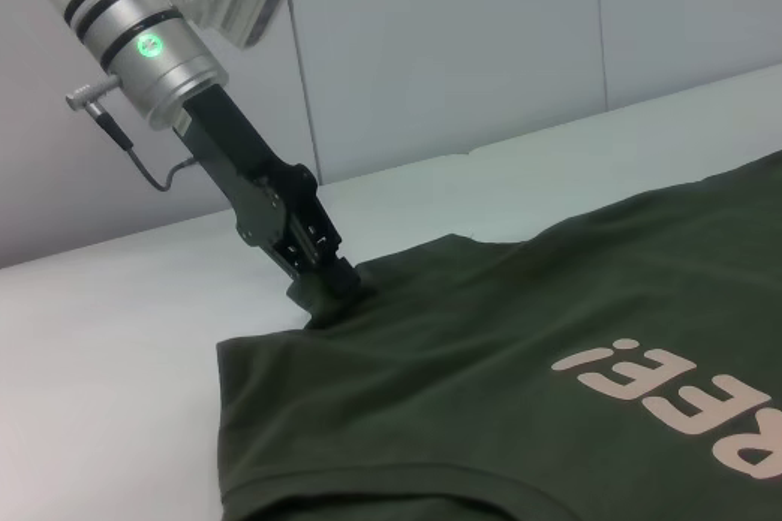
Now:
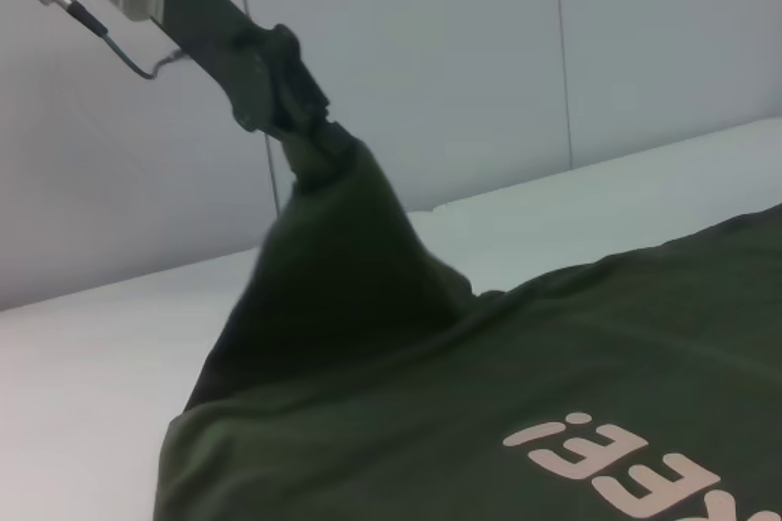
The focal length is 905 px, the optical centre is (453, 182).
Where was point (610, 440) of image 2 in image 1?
[658, 364]
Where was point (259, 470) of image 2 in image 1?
[316, 394]
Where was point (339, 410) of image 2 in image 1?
[389, 340]
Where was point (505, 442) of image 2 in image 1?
[554, 367]
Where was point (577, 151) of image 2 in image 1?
[612, 93]
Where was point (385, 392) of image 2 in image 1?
[433, 323]
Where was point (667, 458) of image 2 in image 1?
[716, 380]
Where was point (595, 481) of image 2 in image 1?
[645, 401]
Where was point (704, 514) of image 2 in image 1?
[756, 430]
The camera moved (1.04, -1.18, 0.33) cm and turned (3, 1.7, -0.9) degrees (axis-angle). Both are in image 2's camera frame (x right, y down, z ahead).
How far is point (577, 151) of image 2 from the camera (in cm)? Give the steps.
Match in image 1: (612, 93)
Lens distortion: small
Corrected for the turn = (612, 93) rotated by (-3, -1.7, 0.9) degrees = (585, 143)
Disparity in x = 585 - 577 = 8 px, too small to triangulate
Estimated depth ~ 113.6 cm
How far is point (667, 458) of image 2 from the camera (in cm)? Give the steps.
Match in image 1: (716, 380)
Lens distortion: small
Corrected for the turn = (716, 380) rotated by (-3, -1.7, 0.9) degrees = (687, 432)
Disparity in y = 432 - 458 = -26 px
Pixels from centre = 432 - 182 = 250 px
Depth = (focal length * move down - pixels from centre * move ahead) / disparity = (905 * (-1.18) - 250 * 0.33) / (-26) = (-1067.9 - 82.5) / (-26) = -1150.4 / (-26) = 44.2 cm
